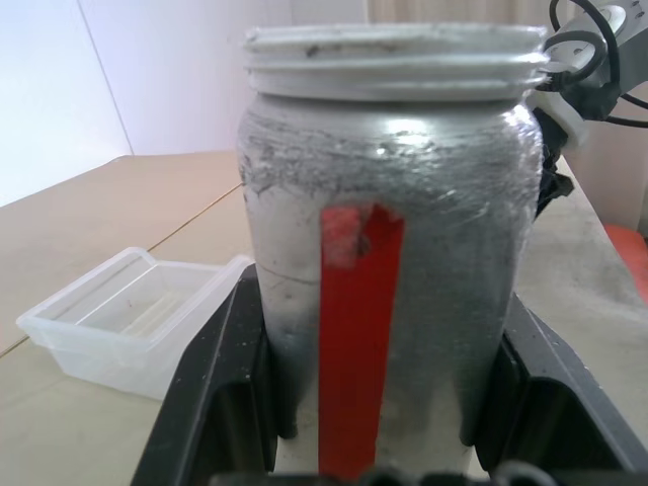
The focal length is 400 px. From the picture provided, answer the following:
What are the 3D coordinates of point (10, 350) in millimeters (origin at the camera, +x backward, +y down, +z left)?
(-262, 71, 209)

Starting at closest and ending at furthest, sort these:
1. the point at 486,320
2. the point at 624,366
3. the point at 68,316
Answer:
the point at 486,320
the point at 624,366
the point at 68,316

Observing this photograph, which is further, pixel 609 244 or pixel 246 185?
pixel 609 244

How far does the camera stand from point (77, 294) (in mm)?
257

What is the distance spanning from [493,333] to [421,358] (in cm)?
1.2

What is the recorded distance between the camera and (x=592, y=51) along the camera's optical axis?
268 millimetres

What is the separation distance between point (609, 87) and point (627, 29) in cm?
3.7

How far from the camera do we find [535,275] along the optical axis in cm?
26.3

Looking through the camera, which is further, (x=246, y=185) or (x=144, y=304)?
(x=144, y=304)

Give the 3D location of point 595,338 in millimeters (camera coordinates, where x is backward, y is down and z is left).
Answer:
(-204, 49, -140)

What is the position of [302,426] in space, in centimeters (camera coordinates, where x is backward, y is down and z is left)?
(-6.9, 3.2, 0.4)

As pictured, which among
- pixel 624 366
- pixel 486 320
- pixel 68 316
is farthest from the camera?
pixel 68 316

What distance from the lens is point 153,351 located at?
0.203 metres

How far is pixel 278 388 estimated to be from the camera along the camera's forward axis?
69 millimetres

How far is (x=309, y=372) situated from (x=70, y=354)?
8.51 inches

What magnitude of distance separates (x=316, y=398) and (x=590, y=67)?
30.7 cm

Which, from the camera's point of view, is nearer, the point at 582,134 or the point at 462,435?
the point at 462,435

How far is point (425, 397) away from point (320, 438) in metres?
0.020

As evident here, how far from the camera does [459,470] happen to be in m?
0.073

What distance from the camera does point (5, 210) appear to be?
600 mm

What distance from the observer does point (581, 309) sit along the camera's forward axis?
22.6 centimetres

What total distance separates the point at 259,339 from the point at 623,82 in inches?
12.98

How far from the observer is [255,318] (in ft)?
0.225
